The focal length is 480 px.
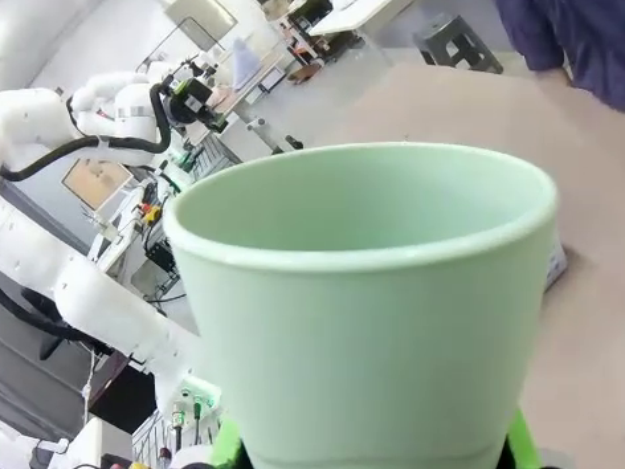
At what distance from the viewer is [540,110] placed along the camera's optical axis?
54.9 cm

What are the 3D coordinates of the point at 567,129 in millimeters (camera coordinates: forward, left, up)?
(489, -287, 124)

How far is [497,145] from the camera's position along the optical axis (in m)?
0.58

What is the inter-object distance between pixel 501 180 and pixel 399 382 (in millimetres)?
55

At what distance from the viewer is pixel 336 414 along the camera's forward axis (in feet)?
0.24

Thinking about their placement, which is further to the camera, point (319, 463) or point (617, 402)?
point (617, 402)

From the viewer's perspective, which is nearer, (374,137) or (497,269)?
(497,269)

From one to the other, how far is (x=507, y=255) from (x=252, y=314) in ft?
0.12

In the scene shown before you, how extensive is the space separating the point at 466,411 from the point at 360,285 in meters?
0.03

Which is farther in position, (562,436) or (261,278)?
(562,436)

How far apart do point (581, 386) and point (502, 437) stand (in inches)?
11.00

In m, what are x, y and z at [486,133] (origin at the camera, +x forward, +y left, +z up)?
(0.622, -0.236, 0.141)

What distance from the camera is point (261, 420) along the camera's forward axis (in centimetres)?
8.3

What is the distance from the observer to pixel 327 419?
0.243 ft

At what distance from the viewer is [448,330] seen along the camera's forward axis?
0.07 meters

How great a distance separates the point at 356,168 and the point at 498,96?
0.61 metres

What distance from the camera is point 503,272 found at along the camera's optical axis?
6.4 cm

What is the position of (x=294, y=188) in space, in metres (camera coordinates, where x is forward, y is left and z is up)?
(0.123, 0.005, 0.012)

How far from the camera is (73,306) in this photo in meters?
0.66

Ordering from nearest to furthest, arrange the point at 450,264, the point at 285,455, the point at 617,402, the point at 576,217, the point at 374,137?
the point at 450,264
the point at 285,455
the point at 617,402
the point at 576,217
the point at 374,137

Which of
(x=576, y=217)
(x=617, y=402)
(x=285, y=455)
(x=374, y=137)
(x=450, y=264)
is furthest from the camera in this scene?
(x=374, y=137)

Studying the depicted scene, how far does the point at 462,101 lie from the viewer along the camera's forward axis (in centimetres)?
72.9
